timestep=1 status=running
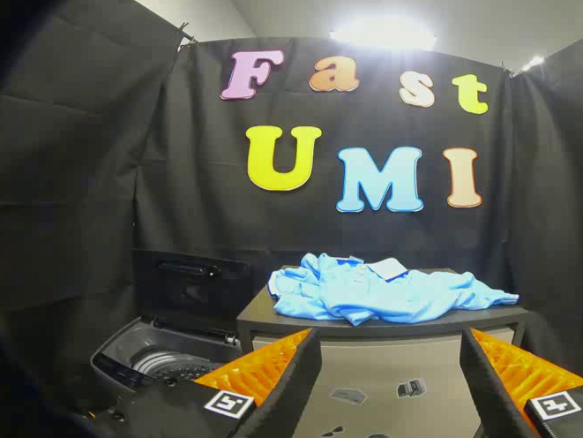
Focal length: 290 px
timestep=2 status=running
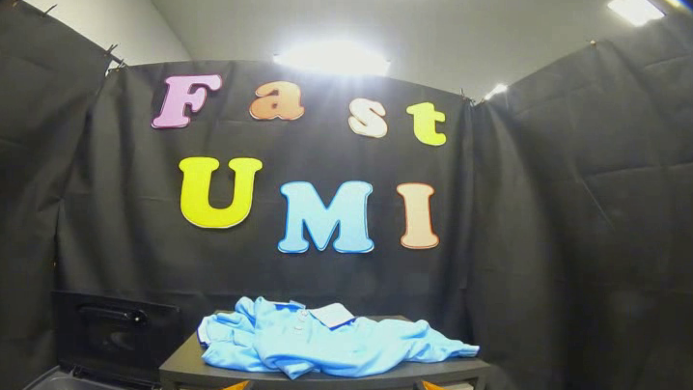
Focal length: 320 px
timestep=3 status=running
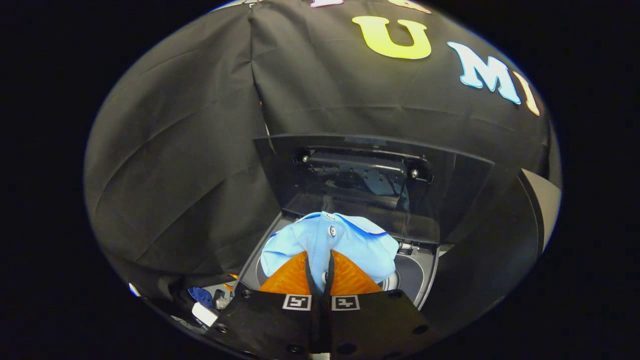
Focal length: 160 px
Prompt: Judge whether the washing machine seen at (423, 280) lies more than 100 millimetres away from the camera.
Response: Yes.

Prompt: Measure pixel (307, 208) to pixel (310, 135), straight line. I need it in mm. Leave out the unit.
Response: 203

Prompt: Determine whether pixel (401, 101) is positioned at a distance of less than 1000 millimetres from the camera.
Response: Yes.

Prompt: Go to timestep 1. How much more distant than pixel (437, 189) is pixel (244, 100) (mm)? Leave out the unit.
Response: 170

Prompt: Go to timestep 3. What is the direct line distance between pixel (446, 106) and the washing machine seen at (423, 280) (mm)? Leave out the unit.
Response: 728

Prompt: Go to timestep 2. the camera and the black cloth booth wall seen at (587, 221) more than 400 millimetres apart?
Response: Yes.

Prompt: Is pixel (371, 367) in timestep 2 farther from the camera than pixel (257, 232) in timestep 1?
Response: No.

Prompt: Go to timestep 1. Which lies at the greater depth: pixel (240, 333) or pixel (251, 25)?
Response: pixel (251, 25)

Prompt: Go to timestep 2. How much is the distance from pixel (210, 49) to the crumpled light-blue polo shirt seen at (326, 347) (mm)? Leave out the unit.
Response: 1996

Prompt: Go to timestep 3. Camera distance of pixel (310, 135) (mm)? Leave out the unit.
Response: 226

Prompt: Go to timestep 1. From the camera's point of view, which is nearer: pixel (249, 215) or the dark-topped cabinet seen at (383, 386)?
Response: dark-topped cabinet seen at (383, 386)

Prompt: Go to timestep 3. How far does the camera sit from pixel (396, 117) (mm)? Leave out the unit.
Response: 605

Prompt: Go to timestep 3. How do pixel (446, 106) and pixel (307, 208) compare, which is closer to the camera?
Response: pixel (307, 208)

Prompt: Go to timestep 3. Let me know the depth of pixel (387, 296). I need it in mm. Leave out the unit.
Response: 58

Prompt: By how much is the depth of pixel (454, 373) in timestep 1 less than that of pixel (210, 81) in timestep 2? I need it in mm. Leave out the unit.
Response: 998

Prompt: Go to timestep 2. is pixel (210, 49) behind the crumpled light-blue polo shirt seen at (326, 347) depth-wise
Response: Yes.

